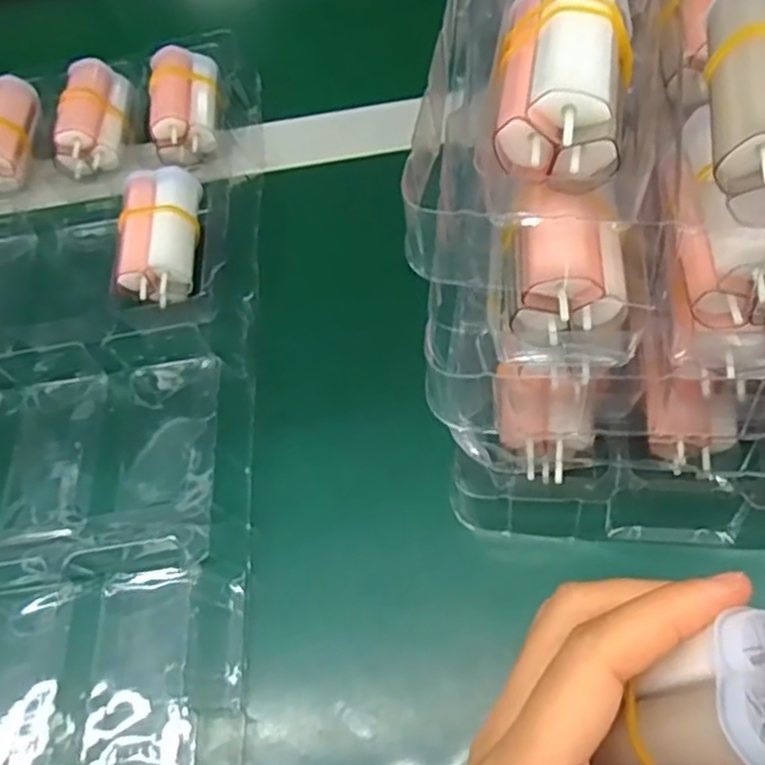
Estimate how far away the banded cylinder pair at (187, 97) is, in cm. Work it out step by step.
Edge pixels: (184, 47), (181, 164)
Actual span ≈ 6.4 cm
Span in pixels = √((184 - 181)² + (164 - 47)²) = 117 px
Focal length ≈ 690 px
Depth = focal length · actual span / span in pixels = 690 · 6.4 / 117 = 37.7 cm
